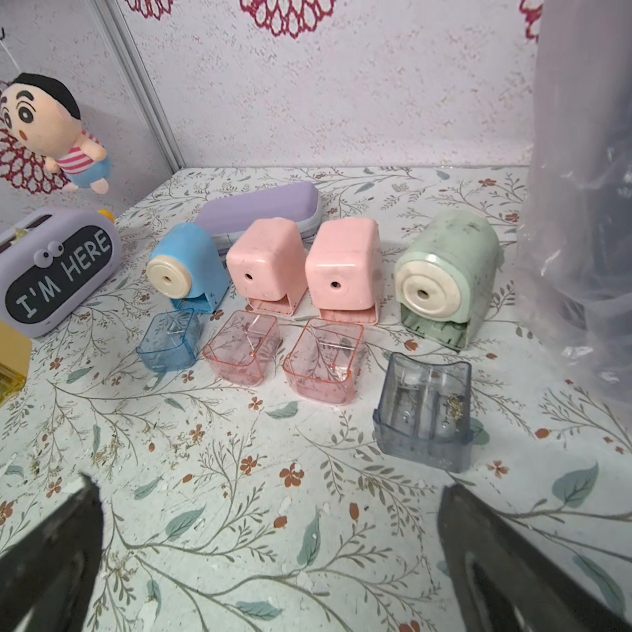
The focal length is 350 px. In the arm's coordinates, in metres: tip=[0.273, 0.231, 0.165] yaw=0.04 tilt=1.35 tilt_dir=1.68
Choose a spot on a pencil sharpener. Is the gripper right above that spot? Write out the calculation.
Pencil sharpener: at (185, 268)
Going straight down, the gripper lands: below the image
Error right in the image ≈ -0.118 m
Error up in the image ≈ 0.261 m
Image right, in the arm's axes = (cos(yaw), sin(yaw)) = (cos(0.04), sin(0.04)) = (0.999, 0.040)
Image up, in the arm's axes = (-sin(yaw), cos(yaw)) = (-0.040, 0.999)
Move = error right × image right + error up × image up = -0.118 × (0.999, 0.040) + 0.261 × (-0.040, 0.999) = (-0.128, 0.256) m
Target = tip + move = (0.273, 0.231) + (-0.128, 0.256) = (0.145, 0.487) m
Distance to move = √((-0.128)² + 0.256²) = 0.286 m
Lined up (within 0.02 m)? 0.286 ≥ 0.02, so no
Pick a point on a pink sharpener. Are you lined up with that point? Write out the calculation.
Pink sharpener: at (343, 262)
Going straight down, the gripper lands: below the image
Error right in the image ≈ 0.035 m
Error up in the image ≈ 0.199 m
Image right, in the arm's axes = (cos(yaw), sin(yaw)) = (cos(0.04), sin(0.04)) = (0.999, 0.040)
Image up, in the arm's axes = (-sin(yaw), cos(yaw)) = (-0.040, 0.999)
Move = error right × image right + error up × image up = 0.035 × (0.999, 0.040) + 0.199 × (-0.040, 0.999) = (0.027, 0.200) m
Target = tip + move = (0.273, 0.231) + (0.027, 0.200) = (0.300, 0.431) m
Distance to move = √(0.027² + 0.200²) = 0.202 m
Lined up (within 0.02 m)? 0.202 ≥ 0.02, so no
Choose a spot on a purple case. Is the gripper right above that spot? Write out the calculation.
Purple case: at (227, 216)
Going straight down, the gripper lands: below the image
Error right in the image ≈ -0.093 m
Error up in the image ≈ 0.390 m
Image right, in the arm's axes = (cos(yaw), sin(yaw)) = (cos(0.04), sin(0.04)) = (0.999, 0.040)
Image up, in the arm's axes = (-sin(yaw), cos(yaw)) = (-0.040, 0.999)
Move = error right × image right + error up × image up = -0.093 × (0.999, 0.040) + 0.390 × (-0.040, 0.999) = (-0.109, 0.386) m
Target = tip + move = (0.273, 0.231) + (-0.109, 0.386) = (0.164, 0.617) m
Distance to move = √((-0.109)² + 0.386²) = 0.401 m
Lined up (within 0.02 m)? 0.401 ≥ 0.02, so no
